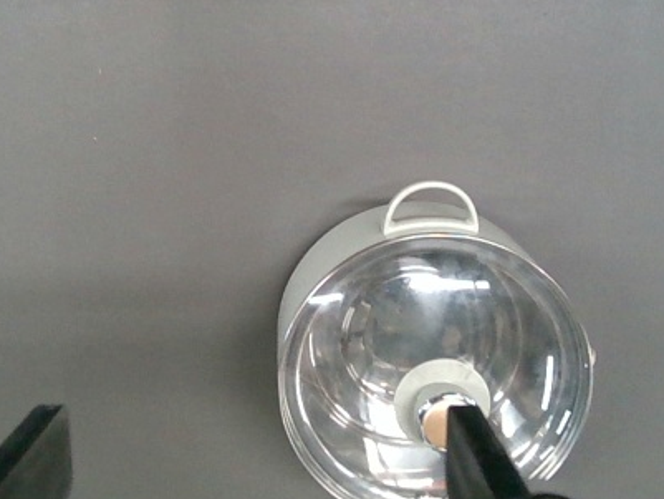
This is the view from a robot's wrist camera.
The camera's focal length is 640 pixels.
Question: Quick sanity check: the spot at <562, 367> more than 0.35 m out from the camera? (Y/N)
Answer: Y.

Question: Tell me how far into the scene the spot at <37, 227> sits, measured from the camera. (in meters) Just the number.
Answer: 0.588

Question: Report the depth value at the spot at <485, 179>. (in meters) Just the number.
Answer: 0.601

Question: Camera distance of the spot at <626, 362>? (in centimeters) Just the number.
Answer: 65.3

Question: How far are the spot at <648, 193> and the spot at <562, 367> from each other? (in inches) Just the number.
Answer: 7.8

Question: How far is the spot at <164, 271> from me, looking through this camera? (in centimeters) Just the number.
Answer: 60.5

